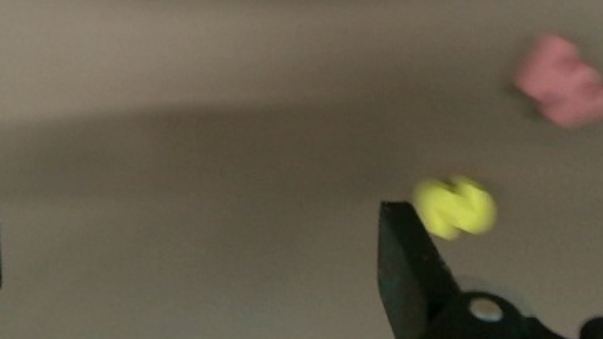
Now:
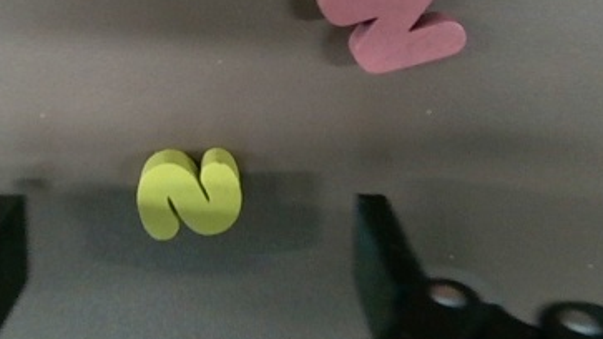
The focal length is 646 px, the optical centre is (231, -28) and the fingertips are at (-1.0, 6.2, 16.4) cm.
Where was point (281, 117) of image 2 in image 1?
[503, 154]
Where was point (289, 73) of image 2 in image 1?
[504, 127]
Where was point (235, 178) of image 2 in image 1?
[487, 201]
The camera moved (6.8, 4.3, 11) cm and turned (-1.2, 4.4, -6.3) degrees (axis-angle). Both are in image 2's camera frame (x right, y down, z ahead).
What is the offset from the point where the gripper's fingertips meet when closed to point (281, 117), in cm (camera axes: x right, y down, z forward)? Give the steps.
Match in image 1: (503, 154)
Lens distortion: small
Without the rotation = (503, 154) rotated by (1.2, -4.4, 6.3) degrees = (425, 160)
Shift in x = 425 - 281 = 144 px
Pixels from centre = 425 - 231 = 194 px
Depth = (focal length * move right - pixels from centre * move ahead) / shift = (646 * 6.8 - 194 * 11) / 144 = (4392.8 - 2134) / 144 = 2258.8 / 144 = 15.7 cm
Right of the camera = (x - centre x) * depth / focal length = (281 - 231) * 15.7 / 646 = 1.2 cm
Down from the camera = (y - centre y) * depth / focal length = (117 - (-28)) * 15.7 / 646 = 3.5 cm
Offset = (right, down, depth) - fingertips = (1.2, 3.5, 15.7) - (-1.0, 6.2, 16.4) = (2.2, -2.7, -0.7) cm
Between the fingers? no
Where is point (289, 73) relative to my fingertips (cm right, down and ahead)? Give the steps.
Match in image 1: (504, 127)
Lens distortion: small
Without the rotation = (504, 127) rotated by (1.2, -4.4, 6.3) degrees = (429, 134)
Shift in x = 429 - 289 = 140 px
Pixels from centre = 429 - 231 = 198 px
Depth = (focal length * move right - pixels from centre * move ahead) / shift = (646 * 6.8 - 198 * 11) / 140 = (4392.8 - 2178) / 140 = 2214.8 / 140 = 15.8 cm
Right of the camera = (x - centre x) * depth / focal length = (289 - 231) * 15.8 / 646 = 1.4 cm
Down from the camera = (y - centre y) * depth / focal length = (73 - (-28)) * 15.8 / 646 = 2.5 cm
Offset = (right, down, depth) - fingertips = (1.4, 2.5, 15.8) - (-1.0, 6.2, 16.4) = (2.4, -3.7, -0.6) cm
Between the fingers? no
